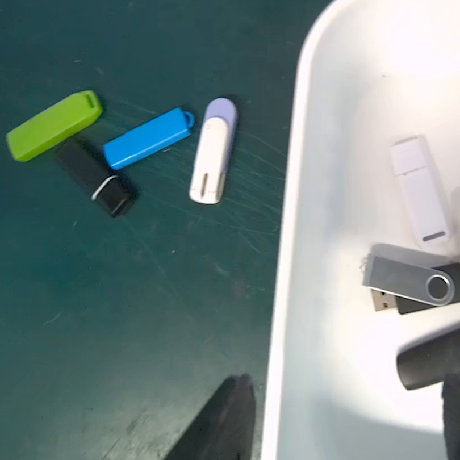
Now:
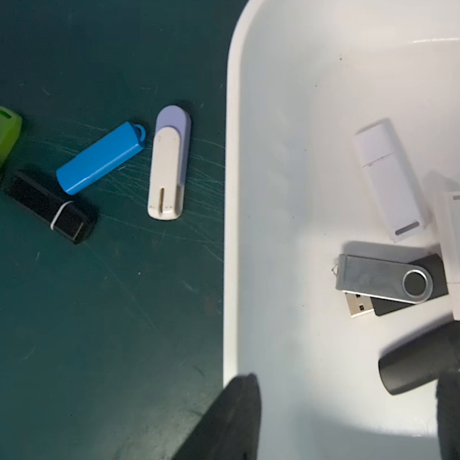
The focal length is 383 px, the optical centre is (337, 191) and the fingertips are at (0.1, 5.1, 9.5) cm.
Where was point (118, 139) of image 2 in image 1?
[167, 124]
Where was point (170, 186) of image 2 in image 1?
[214, 172]
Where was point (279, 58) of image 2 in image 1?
[334, 71]
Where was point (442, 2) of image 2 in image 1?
out of view
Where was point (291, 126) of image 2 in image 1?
[335, 132]
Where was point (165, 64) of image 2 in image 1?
[219, 59]
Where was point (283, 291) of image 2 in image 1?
[316, 281]
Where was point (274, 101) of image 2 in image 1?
[327, 106]
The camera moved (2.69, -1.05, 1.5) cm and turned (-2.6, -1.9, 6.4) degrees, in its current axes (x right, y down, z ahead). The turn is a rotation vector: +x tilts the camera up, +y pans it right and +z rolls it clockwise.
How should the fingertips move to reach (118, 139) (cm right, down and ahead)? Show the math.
Same point in image 1: (167, 124)
Lens distortion: small
With the camera's turn undone = (167, 124) rotated by (2.6, 1.9, -6.4) degrees = (173, 126)
Shift in x = 173 - 118 = 55 px
Pixels from centre = 173 - 337 = -164 px
Depth = (focal length * move right - pixels from centre * move ahead) / shift = (383 * 2.69 - (-164) * 1.5) / 55 = (1030.27 - (-246)) / 55 = 1276.27 / 55 = 23.2 cm
Right of the camera: about -13.2 cm
Down from the camera: about -2.9 cm
From the fingertips = (right, down, depth) - fingertips = (-13.2, -2.9, 23.2) - (0.1, 5.1, 9.5) = (-13.3, -8.0, 13.7) cm
Between the fingers? no
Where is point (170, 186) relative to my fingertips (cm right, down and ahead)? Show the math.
Same point in image 1: (214, 172)
Lens distortion: small
With the camera's turn undone = (214, 172) rotated by (2.6, 1.9, -6.4) degrees = (225, 168)
Shift in x = 225 - 170 = 55 px
Pixels from centre = 225 - 337 = -112 px
Depth = (focal length * move right - pixels from centre * move ahead) / shift = (383 * 2.69 - (-112) * 1.5) / 55 = (1030.27 - (-168)) / 55 = 1198.27 / 55 = 21.8 cm
Right of the camera = (x - centre x) * depth / focal length = (170 - 337) * 21.8 / 383 = -9.5 cm
Down from the camera = (y - centre y) * depth / focal length = (186 - 191) * 21.8 / 383 = -0.3 cm
From the fingertips = (right, down, depth) - fingertips = (-9.5, -0.3, 21.8) - (0.1, 5.1, 9.5) = (-9.6, -5.4, 12.3) cm
Between the fingers? no
